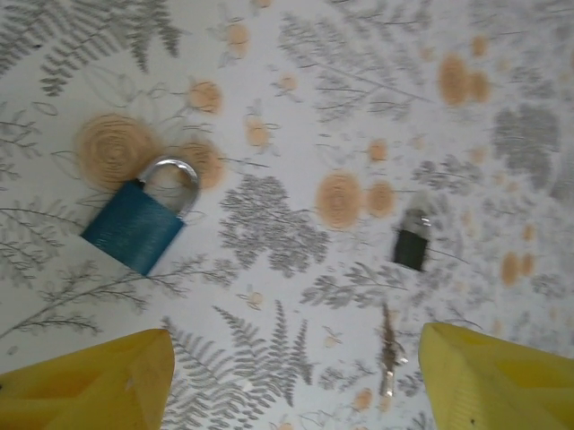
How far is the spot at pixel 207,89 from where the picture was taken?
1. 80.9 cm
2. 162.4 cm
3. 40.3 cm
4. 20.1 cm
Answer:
4. 20.1 cm
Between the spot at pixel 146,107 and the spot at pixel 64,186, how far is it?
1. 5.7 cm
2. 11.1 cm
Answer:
1. 5.7 cm
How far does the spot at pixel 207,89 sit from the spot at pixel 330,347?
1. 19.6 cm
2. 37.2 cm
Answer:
1. 19.6 cm
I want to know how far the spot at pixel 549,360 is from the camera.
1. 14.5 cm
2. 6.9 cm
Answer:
2. 6.9 cm
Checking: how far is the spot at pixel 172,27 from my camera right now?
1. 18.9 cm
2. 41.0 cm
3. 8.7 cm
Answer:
1. 18.9 cm
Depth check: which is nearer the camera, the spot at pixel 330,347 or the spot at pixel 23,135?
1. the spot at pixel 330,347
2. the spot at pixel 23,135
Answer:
2. the spot at pixel 23,135
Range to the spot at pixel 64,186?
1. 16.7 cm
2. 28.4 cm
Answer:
1. 16.7 cm
